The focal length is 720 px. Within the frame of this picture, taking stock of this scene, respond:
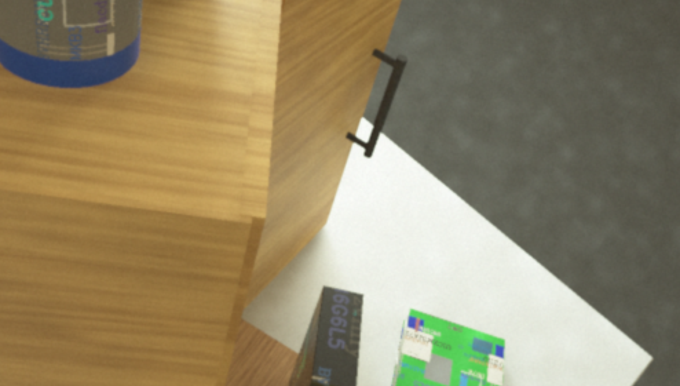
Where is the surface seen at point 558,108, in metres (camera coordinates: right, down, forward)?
(0.786, -0.306, 2.567)

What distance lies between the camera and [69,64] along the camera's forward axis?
0.997 feet

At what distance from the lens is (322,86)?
636mm

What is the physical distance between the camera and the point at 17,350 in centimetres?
34.6

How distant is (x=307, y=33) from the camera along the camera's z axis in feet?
1.785

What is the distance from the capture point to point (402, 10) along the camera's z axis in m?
2.787

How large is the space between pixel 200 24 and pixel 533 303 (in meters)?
0.678

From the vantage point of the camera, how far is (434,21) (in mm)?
2785

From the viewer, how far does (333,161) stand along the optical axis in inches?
31.49

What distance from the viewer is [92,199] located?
27.4 centimetres

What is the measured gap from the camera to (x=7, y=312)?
1.062 feet

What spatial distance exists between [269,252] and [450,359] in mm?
234

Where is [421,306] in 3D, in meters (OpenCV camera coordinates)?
(0.100, 0.138, 0.876)

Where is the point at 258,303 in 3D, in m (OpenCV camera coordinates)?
(-0.093, 0.126, 0.825)
